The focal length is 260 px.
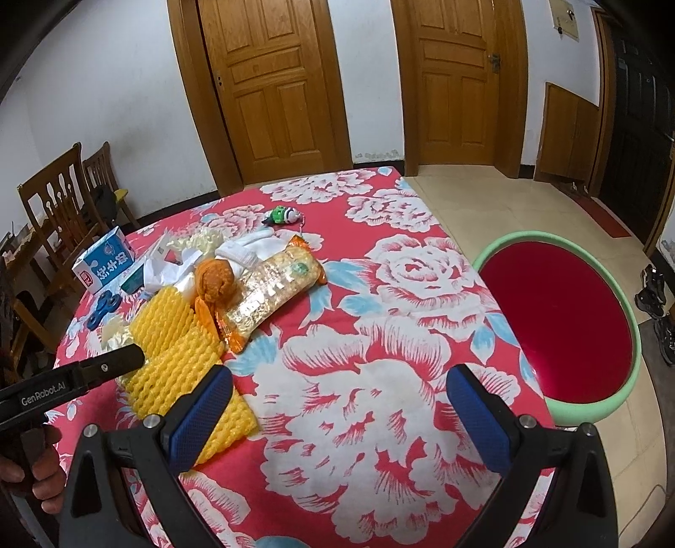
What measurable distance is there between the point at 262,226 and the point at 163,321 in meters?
0.186

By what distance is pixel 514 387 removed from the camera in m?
0.133

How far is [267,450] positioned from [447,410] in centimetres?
11.2

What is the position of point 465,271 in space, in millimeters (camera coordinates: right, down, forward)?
(113, -19, 210)

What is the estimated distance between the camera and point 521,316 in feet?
1.161

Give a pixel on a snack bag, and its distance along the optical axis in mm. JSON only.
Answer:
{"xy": [274, 291], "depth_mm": 198}

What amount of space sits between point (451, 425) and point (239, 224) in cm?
33.3

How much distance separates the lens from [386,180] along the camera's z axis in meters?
0.363

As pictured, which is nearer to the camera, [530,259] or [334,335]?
[334,335]

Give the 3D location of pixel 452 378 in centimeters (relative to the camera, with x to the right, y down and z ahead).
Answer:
(5.1, 3.8, 10.3)

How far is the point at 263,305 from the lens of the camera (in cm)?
19.2

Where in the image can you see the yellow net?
(177, 337)

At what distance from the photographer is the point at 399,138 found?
4.775ft

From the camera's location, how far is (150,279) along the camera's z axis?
7.73 inches

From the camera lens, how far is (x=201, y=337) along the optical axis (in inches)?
7.00

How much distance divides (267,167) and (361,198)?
181.3 cm

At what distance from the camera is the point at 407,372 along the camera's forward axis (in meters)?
0.158

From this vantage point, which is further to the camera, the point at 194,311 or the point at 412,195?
the point at 412,195

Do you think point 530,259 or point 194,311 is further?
point 530,259
